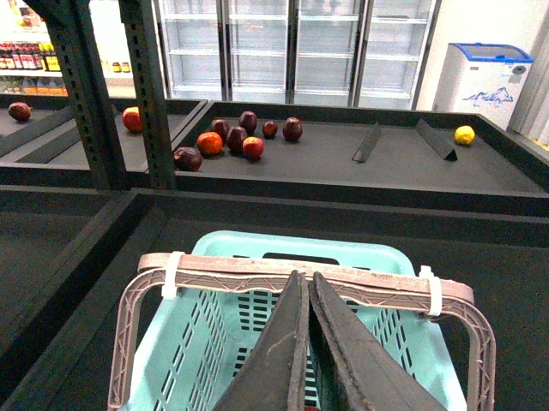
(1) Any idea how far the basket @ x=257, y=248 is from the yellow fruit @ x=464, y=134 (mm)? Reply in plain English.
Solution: The distance separating the basket @ x=257, y=248 and the yellow fruit @ x=464, y=134 is roughly 1102 millimetres.
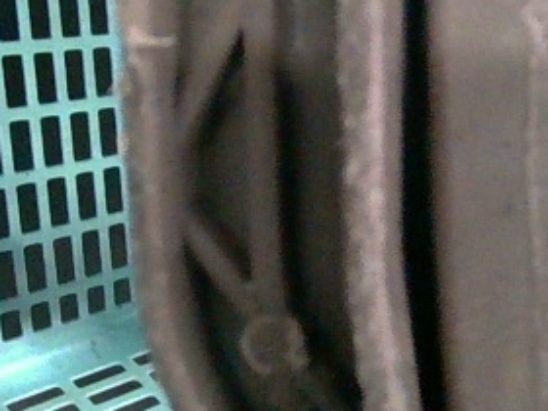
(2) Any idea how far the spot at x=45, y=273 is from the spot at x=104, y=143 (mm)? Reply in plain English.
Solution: The distance separating the spot at x=45, y=273 and the spot at x=104, y=143 is roughly 60 millimetres.
